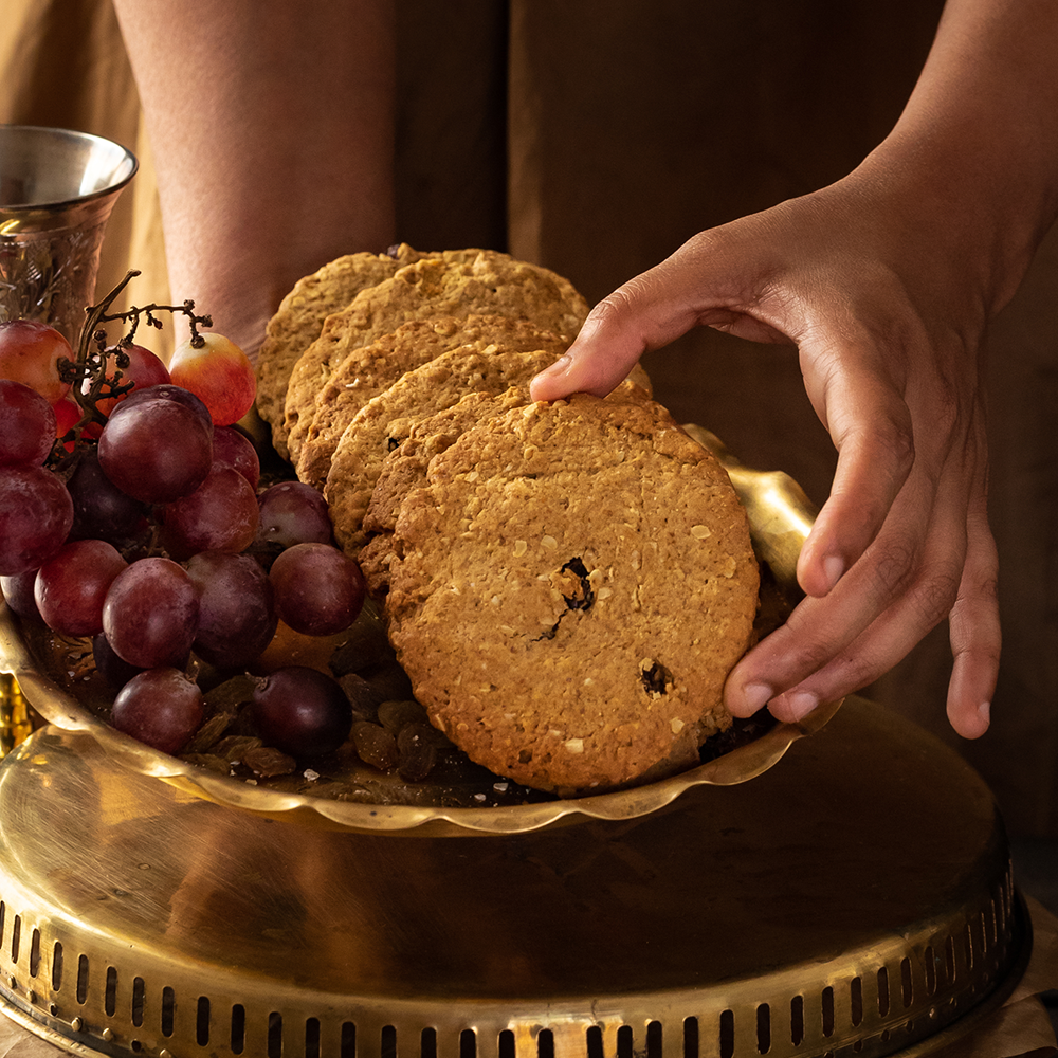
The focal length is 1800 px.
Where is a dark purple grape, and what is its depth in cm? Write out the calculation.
Pixel: (156, 449)
Edges: (103, 429), (208, 470)
Size in the image = sqrt((208 - 103)^2 + (470 - 429)^2) = 113 px
True size: about 2.6 cm
Depth = focal length * true size / size in the image = 1800 * 2.6 / 113 = 41.4 cm
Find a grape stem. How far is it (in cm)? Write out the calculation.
Pixel: (117, 353)
Edges: (60, 442), (185, 301)
Size in the image = sqrt((185 - 60)^2 + (442 - 301)^2) = 188 px
True size: about 4.6 cm
Depth = focal length * true size / size in the image = 1800 * 4.6 / 188 = 44.0 cm
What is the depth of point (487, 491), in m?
0.433
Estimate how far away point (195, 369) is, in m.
0.464
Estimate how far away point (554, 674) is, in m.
0.417
